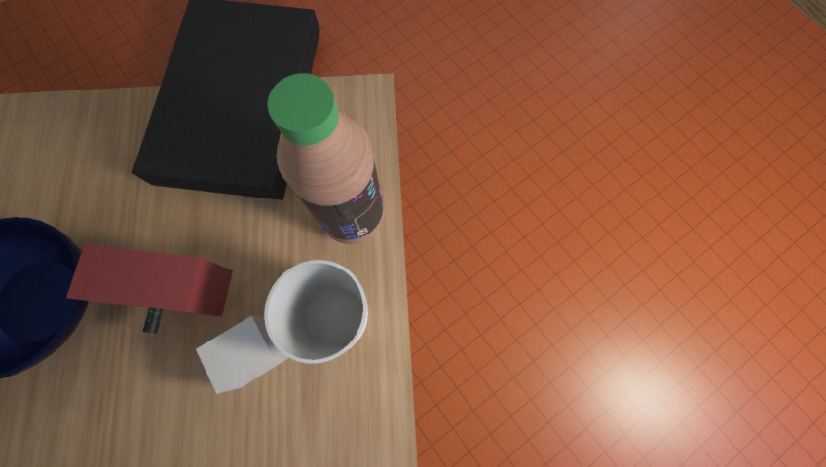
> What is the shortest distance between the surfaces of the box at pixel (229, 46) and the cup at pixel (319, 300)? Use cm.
8.2 cm
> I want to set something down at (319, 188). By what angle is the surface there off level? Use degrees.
66 deg
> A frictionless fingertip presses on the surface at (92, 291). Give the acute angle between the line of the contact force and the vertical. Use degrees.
0 deg
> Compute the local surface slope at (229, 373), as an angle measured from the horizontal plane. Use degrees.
0 deg
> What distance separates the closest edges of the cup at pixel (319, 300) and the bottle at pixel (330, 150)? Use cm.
2.8 cm
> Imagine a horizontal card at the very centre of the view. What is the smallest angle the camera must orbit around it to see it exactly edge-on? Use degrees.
75 deg
